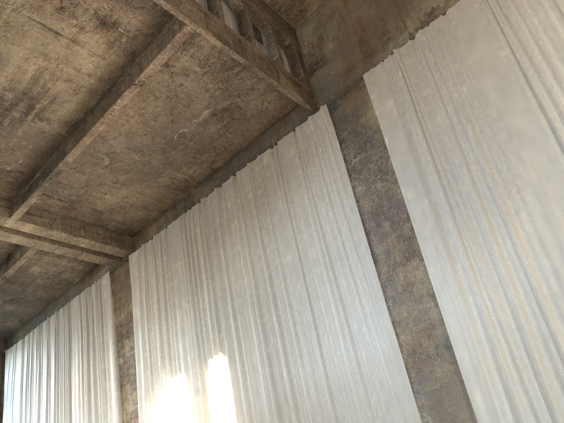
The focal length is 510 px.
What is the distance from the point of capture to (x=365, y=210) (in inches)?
395

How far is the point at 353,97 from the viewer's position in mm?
11168

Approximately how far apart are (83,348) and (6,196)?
5.42 m

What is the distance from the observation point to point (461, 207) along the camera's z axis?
8.50 metres

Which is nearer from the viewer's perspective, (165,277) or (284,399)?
(284,399)

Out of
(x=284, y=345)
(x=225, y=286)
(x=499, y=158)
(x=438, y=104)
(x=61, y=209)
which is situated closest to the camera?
(x=499, y=158)

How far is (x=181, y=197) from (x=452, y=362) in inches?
355

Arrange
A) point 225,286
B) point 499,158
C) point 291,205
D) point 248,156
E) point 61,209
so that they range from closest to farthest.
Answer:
point 499,158 → point 291,205 → point 225,286 → point 248,156 → point 61,209

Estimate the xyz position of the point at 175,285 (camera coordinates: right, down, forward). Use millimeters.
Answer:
(-2809, 1961, 13196)

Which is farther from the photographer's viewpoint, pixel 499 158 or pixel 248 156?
pixel 248 156

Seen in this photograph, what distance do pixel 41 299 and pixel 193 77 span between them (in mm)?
11372

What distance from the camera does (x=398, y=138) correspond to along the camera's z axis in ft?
32.3

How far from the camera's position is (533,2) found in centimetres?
885

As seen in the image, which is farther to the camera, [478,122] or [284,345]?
[284,345]

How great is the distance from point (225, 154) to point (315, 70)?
3046 mm

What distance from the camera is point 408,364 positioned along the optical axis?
8388mm

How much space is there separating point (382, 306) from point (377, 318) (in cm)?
22

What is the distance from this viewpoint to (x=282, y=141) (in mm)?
12049

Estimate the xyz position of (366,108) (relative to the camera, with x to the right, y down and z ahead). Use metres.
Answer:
(1.75, -2.11, 10.82)

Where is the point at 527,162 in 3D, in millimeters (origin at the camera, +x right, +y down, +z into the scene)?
(3799, -738, 7996)

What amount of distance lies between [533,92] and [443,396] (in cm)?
506

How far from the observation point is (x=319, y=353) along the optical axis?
9388 mm

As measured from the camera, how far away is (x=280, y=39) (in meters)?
12.6
